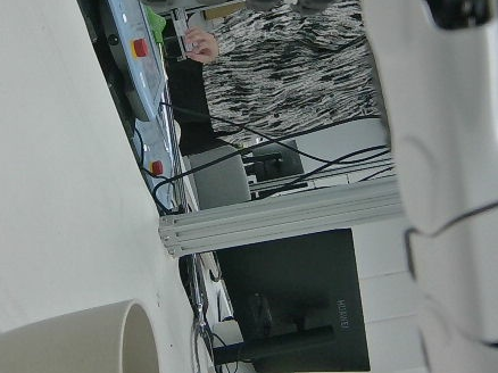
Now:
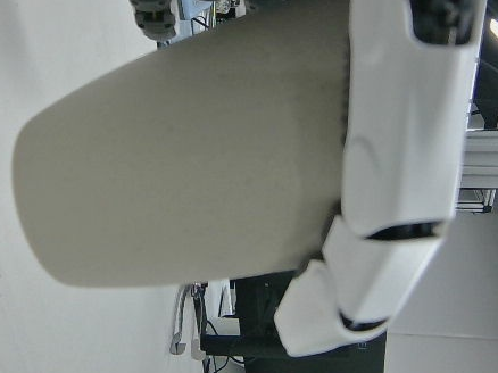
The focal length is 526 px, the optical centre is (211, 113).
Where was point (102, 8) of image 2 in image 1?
[100, 175]
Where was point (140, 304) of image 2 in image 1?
[168, 370]
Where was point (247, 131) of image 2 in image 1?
out of view
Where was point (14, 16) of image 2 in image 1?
[60, 242]
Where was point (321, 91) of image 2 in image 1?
out of view
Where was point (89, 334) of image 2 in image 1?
out of view
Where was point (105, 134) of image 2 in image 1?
out of view
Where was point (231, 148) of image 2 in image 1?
out of view
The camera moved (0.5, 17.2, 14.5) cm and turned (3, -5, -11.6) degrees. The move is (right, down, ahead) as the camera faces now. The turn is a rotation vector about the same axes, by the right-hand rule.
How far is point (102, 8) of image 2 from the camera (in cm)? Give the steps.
Match in image 1: (100, 175)
Lens distortion: small
Without the rotation = (100, 175) rotated by (-3, 5, 11.6) degrees = (134, 183)
Shift in y = 183 - 8 = 175 px
Pixels from centre = 183 - 113 = 70 px
Depth = (focal length * move down - pixels from centre * move ahead) / shift = (526 * 17.2 - 70 * 14.5) / 175 = (9047.2 - 1015) / 175 = 8032.2 / 175 = 45.9 cm
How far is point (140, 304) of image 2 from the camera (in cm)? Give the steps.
Match in image 1: (168, 370)
Lens distortion: small
Without the rotation = (168, 370) rotated by (-3, 5, 11.6) degrees = (159, 393)
Shift in y = 393 - 304 = 89 px
Pixels from centre = 393 - 113 = 280 px
Depth = (focal length * move down - pixels from centre * move ahead) / shift = (526 * 17.2 - 280 * 14.5) / 89 = (9047.2 - 4060) / 89 = 4987.2 / 89 = 56.0 cm
